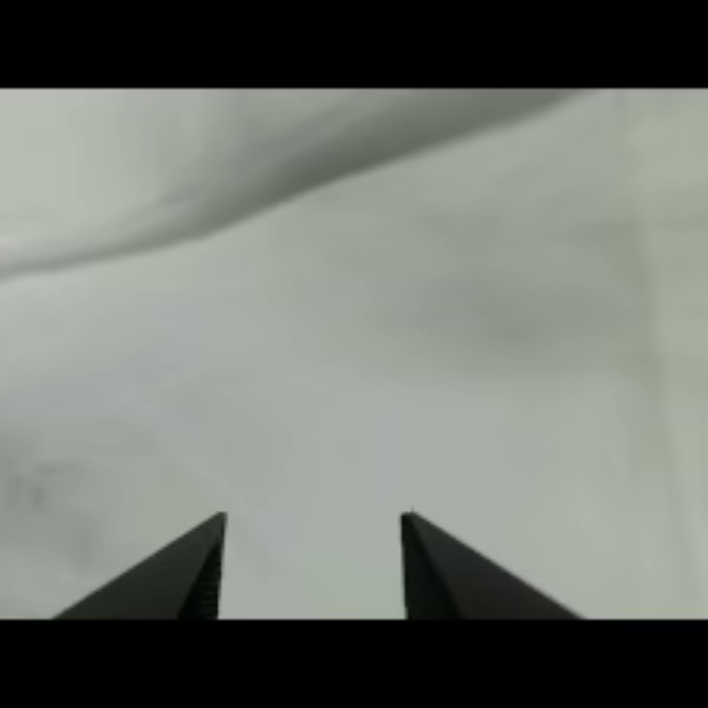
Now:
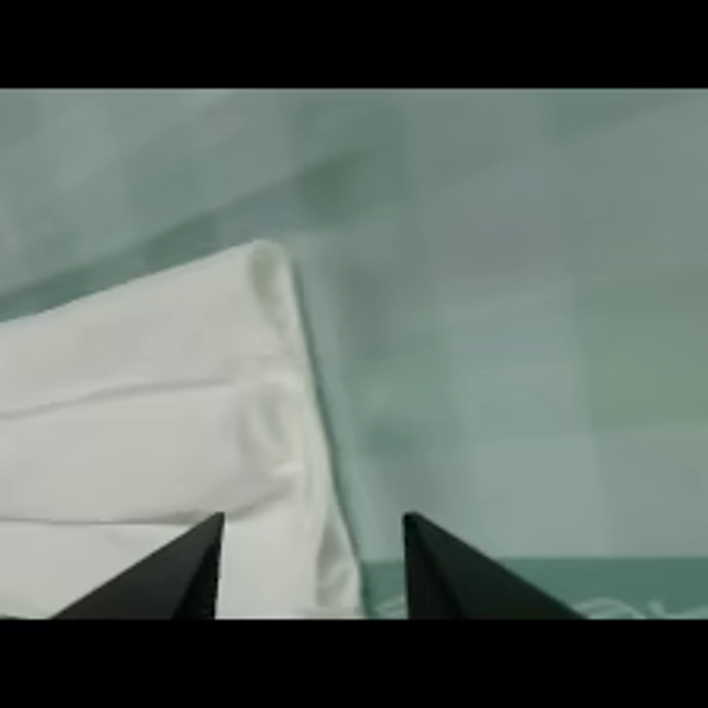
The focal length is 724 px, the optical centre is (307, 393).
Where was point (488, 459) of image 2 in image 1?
out of view
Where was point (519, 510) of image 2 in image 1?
out of view
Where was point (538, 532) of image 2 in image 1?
out of view
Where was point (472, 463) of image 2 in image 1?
out of view
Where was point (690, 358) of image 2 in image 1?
out of view
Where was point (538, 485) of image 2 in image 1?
out of view
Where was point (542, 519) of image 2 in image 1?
out of view
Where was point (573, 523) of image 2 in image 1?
out of view
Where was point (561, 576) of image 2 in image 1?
out of view
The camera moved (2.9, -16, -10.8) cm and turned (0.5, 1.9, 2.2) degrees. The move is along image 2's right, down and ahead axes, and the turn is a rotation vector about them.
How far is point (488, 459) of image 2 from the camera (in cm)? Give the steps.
Same point in image 1: out of view, so can't triangulate
Estimated depth ≈ 24.1 cm
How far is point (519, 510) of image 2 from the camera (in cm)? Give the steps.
Same point in image 1: out of view, so can't triangulate
Estimated depth ≈ 24.0 cm
